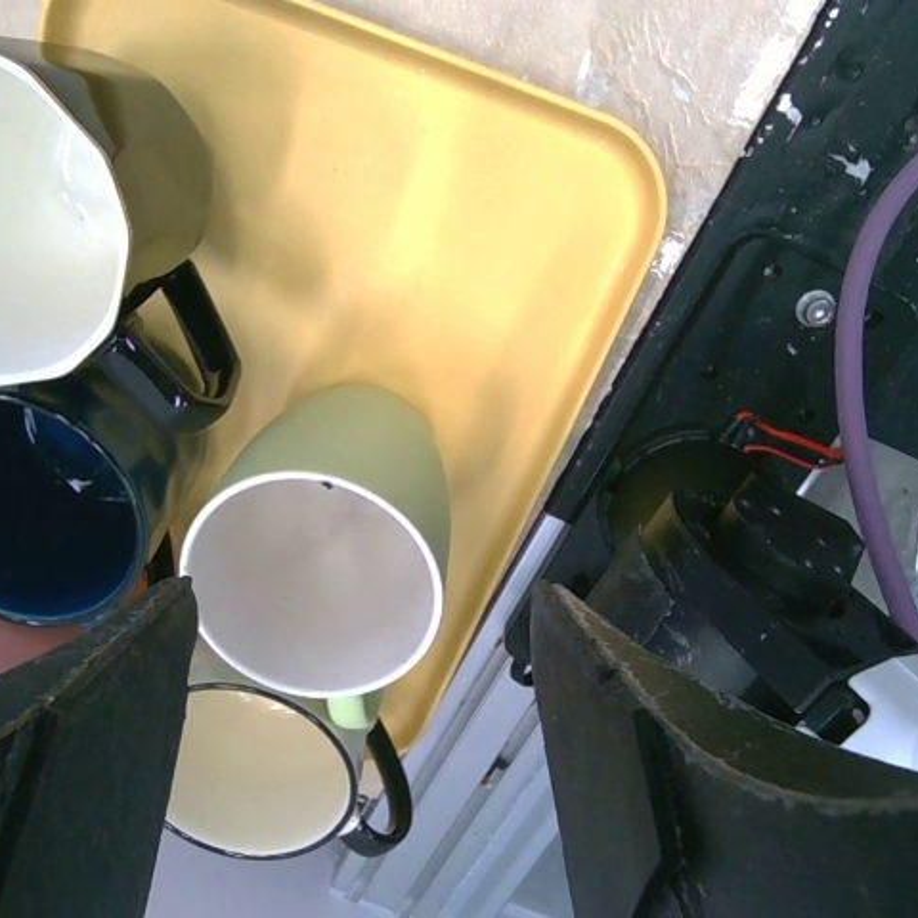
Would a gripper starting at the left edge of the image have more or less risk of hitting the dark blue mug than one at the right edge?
more
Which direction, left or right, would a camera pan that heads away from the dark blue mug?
right
